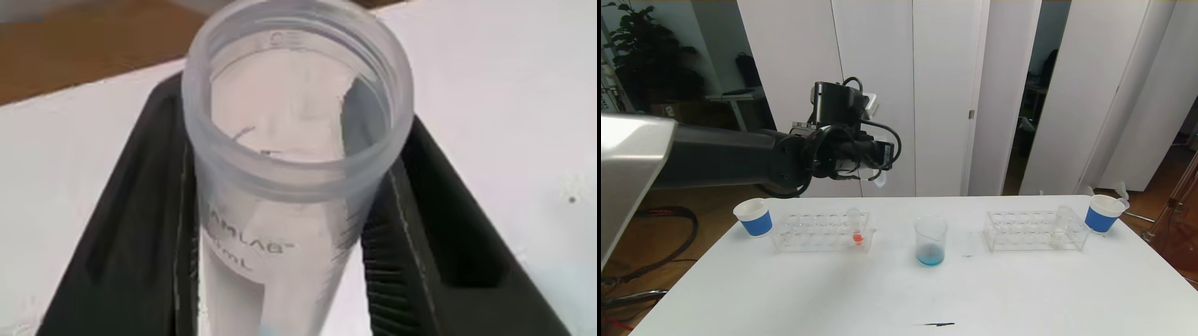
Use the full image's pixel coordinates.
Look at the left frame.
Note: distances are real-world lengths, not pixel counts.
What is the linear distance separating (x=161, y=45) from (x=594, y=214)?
39.81 inches

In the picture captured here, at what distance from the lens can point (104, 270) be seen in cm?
8.0

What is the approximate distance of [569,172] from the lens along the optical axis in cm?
42.2

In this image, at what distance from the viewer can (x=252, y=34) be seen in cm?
10.2

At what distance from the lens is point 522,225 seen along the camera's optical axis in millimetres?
403

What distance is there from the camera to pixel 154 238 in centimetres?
8.5

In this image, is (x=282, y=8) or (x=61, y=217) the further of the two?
(x=61, y=217)

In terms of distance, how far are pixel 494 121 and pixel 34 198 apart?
0.31 meters

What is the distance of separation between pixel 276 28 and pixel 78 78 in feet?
3.98

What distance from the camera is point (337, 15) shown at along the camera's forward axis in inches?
3.94

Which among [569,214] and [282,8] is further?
[569,214]

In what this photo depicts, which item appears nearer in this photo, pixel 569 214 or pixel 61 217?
pixel 61 217

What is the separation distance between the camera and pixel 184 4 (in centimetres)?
131.9

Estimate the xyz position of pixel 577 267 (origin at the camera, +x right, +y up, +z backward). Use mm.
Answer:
(164, -58, -395)

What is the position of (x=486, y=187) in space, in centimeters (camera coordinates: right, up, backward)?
(11.8, -1.2, -41.1)

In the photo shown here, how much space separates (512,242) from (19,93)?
107.6cm

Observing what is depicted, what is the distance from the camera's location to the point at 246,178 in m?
0.09
